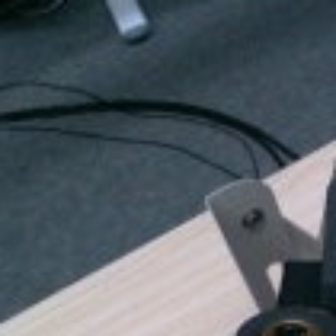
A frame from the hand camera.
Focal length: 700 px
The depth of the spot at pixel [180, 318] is 1.4 feet.
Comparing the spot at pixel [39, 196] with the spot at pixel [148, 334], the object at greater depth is the spot at pixel [39, 196].
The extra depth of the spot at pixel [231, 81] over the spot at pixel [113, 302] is 3.7 feet.
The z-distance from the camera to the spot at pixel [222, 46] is 5.6 feet.
